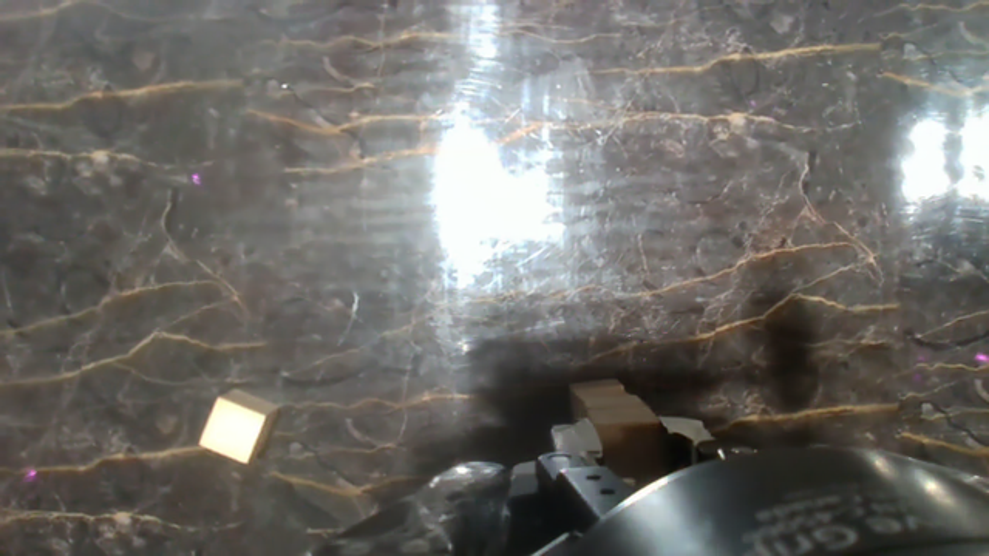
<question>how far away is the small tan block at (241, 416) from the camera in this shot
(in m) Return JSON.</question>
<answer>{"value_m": 0.264}</answer>
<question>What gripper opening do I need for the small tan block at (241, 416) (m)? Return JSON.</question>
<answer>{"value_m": 0.022}</answer>
